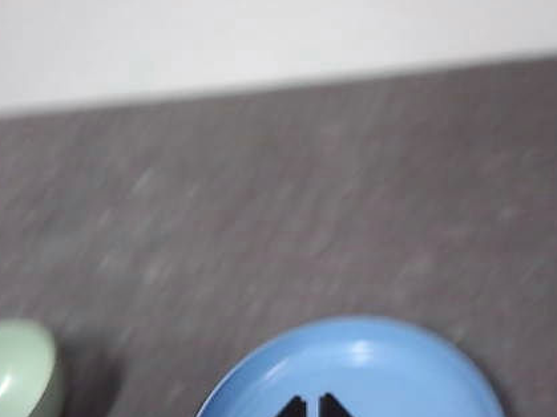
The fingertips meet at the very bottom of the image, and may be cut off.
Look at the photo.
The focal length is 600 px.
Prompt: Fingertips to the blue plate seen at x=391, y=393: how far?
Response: About 28.7 centimeters.

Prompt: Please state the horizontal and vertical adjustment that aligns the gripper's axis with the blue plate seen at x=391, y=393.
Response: 5.4 centimeters right, 14.9 centimeters down.

